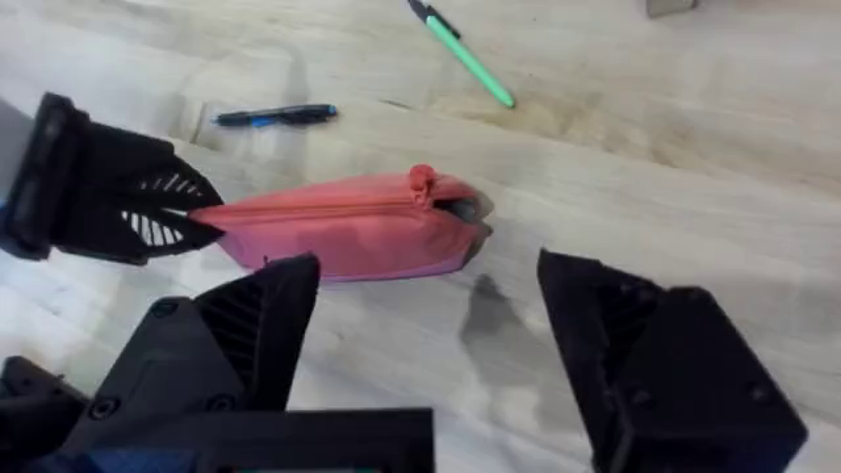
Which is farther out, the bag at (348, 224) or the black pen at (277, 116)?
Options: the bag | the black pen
the black pen
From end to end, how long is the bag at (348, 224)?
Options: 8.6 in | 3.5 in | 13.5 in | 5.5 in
8.6 in
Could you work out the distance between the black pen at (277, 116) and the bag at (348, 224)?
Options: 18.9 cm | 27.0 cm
18.9 cm
